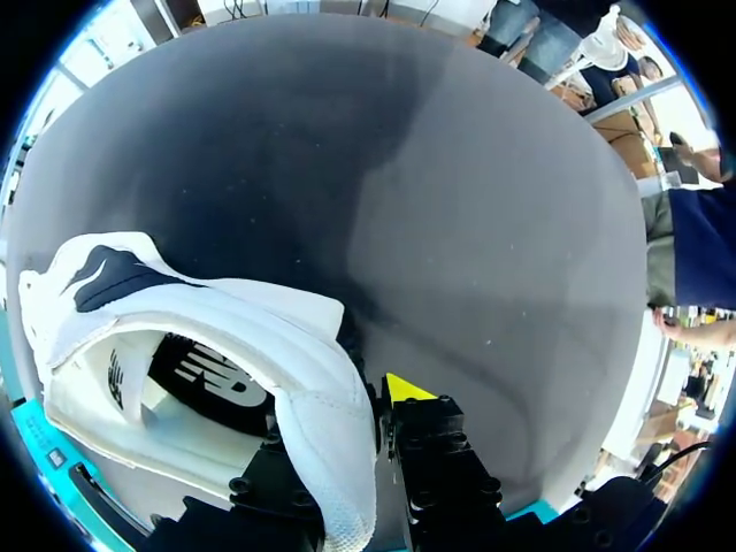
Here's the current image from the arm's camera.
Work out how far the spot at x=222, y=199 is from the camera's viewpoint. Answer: 5.4 in
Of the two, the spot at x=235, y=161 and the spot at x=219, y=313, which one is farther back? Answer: The spot at x=235, y=161
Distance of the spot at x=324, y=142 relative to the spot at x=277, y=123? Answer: 1.6 in
